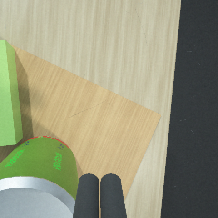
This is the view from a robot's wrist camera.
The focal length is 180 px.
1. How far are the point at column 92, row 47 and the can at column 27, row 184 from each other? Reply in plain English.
The point at column 92, row 47 and the can at column 27, row 184 are 6.3 inches apart.
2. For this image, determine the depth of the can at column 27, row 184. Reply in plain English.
From the lens, the can at column 27, row 184 is about 3.6 inches away.
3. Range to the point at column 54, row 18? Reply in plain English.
From the lens, the point at column 54, row 18 is about 7.6 inches away.
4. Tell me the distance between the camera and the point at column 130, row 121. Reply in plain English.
Measured from the camera, the point at column 130, row 121 is 8.6 inches away.
